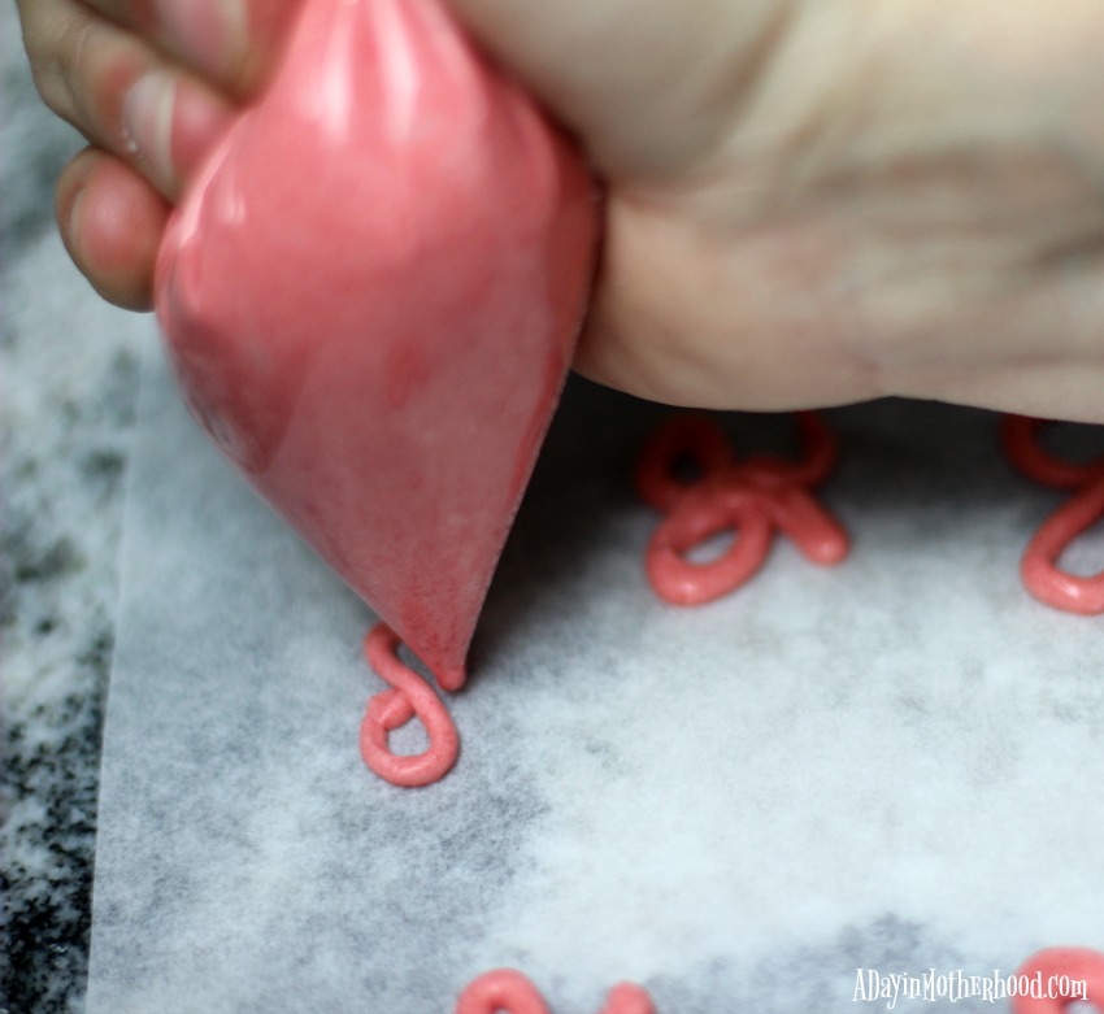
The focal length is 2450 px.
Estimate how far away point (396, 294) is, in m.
0.226
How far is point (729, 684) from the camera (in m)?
0.270
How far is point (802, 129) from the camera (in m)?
0.227
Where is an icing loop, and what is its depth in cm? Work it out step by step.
Location: (733, 505)
Edge pixels: (660, 523), (826, 477)
Size in the image = √((826 - 660)² + (523 - 477)²) = 172 px
Actual size ≈ 2.0 cm
Distance = focal length × actual size / size in the image = 2450 × 2.0 / 172 = 28.5 cm
